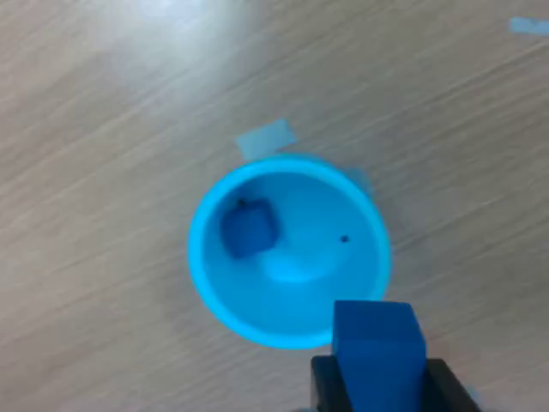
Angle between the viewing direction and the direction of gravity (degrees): 16
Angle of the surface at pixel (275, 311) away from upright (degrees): 0
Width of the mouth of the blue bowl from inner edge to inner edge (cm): 9.1
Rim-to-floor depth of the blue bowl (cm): 7.0
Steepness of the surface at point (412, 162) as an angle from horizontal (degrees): 0
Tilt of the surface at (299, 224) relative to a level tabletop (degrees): 1
